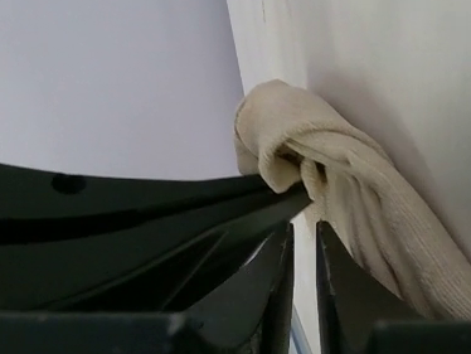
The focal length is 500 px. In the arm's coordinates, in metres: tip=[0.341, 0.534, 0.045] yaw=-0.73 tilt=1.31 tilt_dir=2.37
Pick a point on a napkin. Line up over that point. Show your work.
Napkin: pixel (375, 213)
Spot straight below the gripper: (300, 239)
Offset right in the picture ≈ 0.013 m
Offset up in the picture ≈ 0.022 m
Picture right, in the arm's axes = (cos(yaw), sin(yaw)) = (cos(-0.73), sin(-0.73)) = (0.745, -0.667)
Picture up, in the arm's axes = (-sin(yaw), cos(yaw)) = (0.667, 0.745)
Move = offset right × picture right + offset up × picture up = 0.013 × (0.745, -0.667) + 0.022 × (0.667, 0.745) = (0.024, 0.008) m
New position = tip + move = (0.341, 0.534) + (0.024, 0.008) = (0.365, 0.542) m
Distance to move = √(0.024² + 0.008²) = 0.025 m
Already lined up (within 0.02 m)? 0.025 ≥ 0.02, so no
